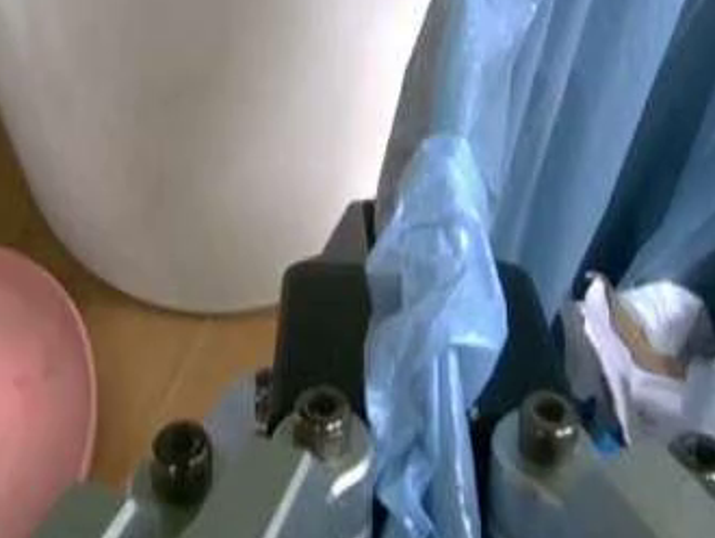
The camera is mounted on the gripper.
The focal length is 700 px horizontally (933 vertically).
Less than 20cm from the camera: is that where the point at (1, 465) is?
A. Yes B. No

B.

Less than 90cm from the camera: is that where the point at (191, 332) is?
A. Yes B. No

A.

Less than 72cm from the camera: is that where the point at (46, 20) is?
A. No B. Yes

B.

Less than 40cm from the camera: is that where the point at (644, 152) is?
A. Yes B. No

A.

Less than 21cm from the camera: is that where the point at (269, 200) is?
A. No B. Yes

A.

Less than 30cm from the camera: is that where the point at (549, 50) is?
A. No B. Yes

B.

